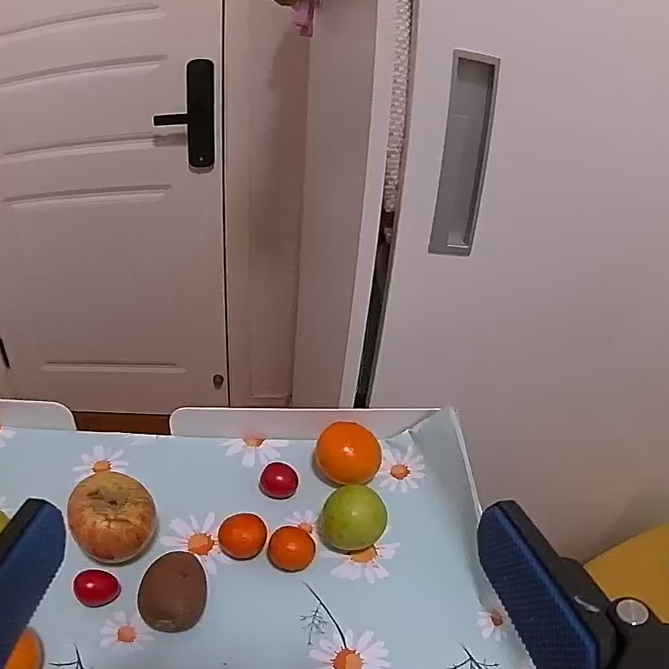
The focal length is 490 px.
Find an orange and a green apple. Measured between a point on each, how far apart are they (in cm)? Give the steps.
Orange: pixel (242, 533), depth ≈ 35.9 cm
Green apple: pixel (353, 515), depth ≈ 35.7 cm
Difference in the image plane ≈ 8.6 cm
Depth difference = 35.9 - 35.7 = 0.2 cm
Total distance = √(difference in the image plane² + depth difference²) = √(8.6² + 0.2²) = 8.6 cm
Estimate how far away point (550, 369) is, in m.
0.536
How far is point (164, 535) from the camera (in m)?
0.386
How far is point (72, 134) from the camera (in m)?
1.073
